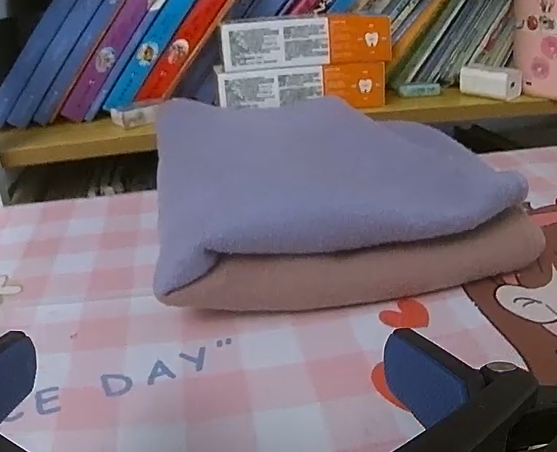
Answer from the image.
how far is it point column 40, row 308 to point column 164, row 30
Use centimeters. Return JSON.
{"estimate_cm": 28.8}
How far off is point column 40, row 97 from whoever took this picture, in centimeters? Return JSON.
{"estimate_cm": 45.5}
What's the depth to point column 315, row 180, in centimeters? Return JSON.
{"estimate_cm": 26.7}
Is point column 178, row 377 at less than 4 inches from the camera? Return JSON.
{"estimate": false}
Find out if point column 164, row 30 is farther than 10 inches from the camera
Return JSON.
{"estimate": true}
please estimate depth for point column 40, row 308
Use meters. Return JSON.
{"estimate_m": 0.270}
